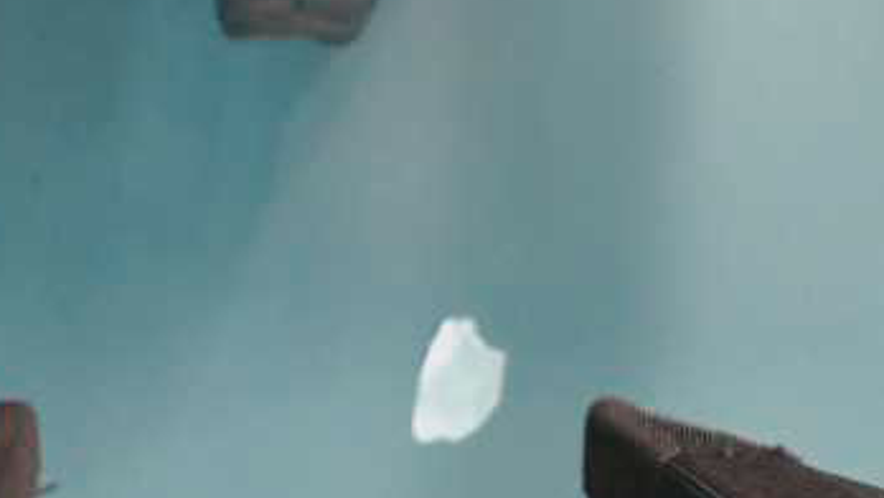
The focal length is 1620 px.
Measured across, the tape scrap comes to 0.5 in.
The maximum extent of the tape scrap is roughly 0.7 in.
